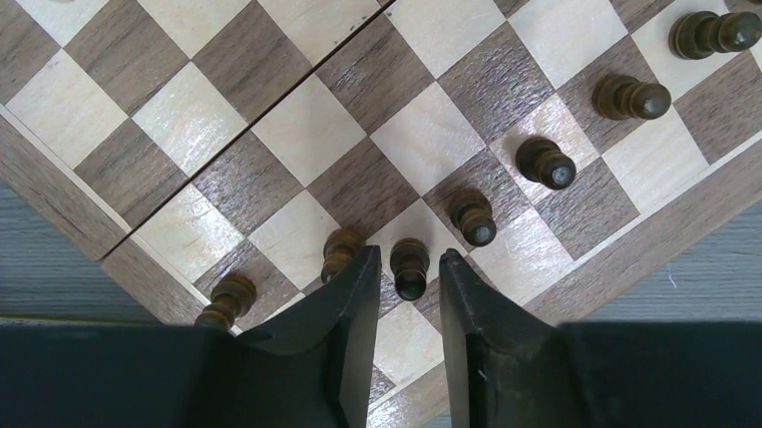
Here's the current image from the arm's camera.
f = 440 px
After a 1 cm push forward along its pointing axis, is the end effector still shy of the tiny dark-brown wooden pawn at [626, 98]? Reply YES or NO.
YES
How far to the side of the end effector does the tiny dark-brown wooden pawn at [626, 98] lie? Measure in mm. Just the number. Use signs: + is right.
+69
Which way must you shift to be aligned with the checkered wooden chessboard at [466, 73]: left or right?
right
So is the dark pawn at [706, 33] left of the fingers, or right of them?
right
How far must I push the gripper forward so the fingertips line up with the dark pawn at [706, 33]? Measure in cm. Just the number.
4.5
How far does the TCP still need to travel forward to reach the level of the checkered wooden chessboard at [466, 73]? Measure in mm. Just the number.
48
